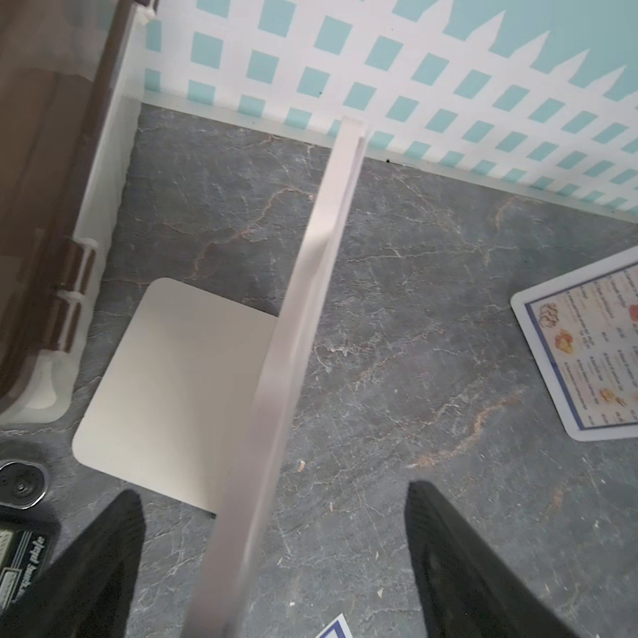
Operator: If the right side of the image is trimmed away right up to the gripper, is the ratchet at pixel column 16, row 480 removed?
Robot: No.
Operator: With x growing to the right, is centre_x minus the ratchet at pixel column 16, row 480's x greater than zero?
Robot: Yes.
